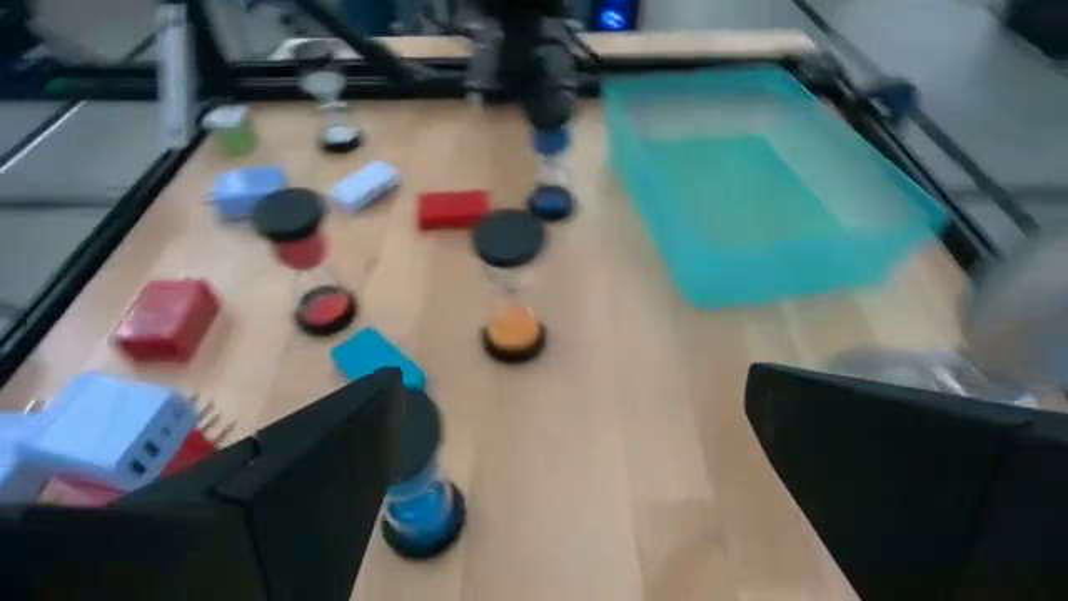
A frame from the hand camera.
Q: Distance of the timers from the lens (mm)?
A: 337
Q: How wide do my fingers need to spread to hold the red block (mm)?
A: 55
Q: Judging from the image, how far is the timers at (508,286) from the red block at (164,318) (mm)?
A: 245
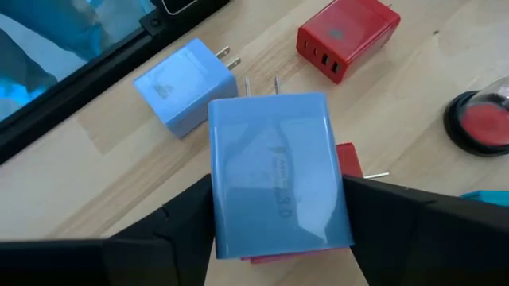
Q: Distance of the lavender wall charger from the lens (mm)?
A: 84
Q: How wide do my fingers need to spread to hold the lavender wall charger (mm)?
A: 42
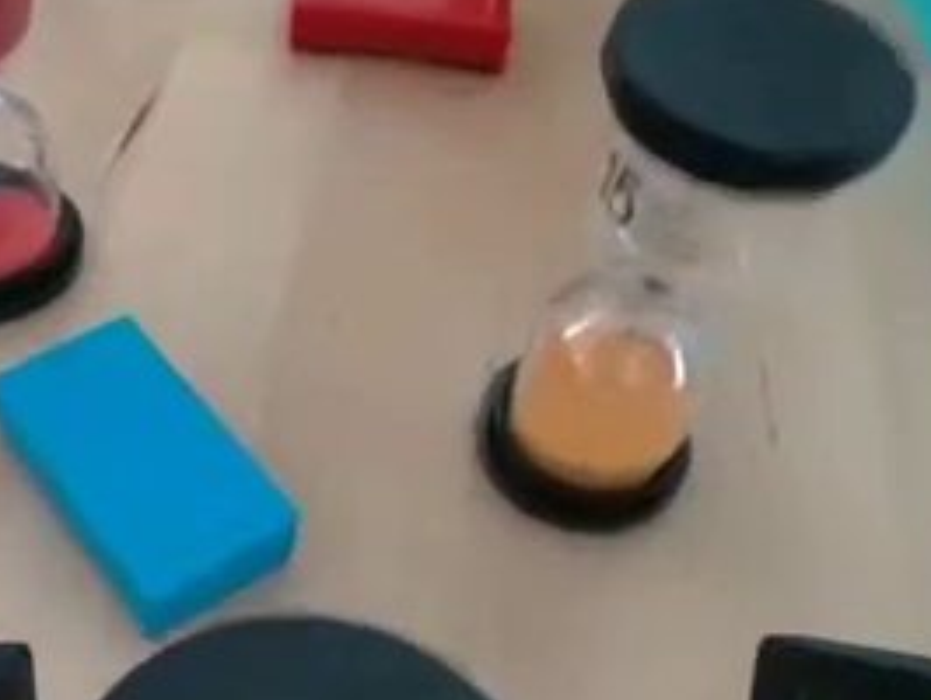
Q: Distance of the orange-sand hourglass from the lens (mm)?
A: 227
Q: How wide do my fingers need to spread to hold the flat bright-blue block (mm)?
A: 37
